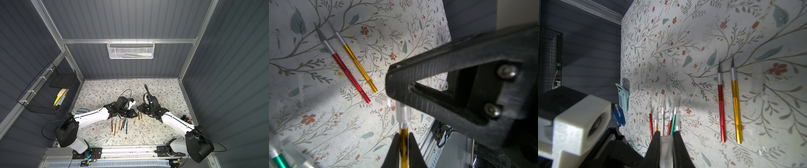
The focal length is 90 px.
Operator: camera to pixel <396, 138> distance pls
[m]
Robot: about 0.084 m
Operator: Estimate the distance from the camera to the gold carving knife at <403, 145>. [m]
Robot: about 0.083 m
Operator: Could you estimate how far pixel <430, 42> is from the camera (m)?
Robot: about 0.339 m
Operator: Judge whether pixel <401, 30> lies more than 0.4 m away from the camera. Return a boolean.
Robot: false
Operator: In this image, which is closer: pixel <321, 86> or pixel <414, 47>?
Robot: pixel <321, 86>
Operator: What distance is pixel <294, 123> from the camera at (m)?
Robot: about 0.121 m
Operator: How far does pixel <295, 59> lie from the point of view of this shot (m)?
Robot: about 0.123 m
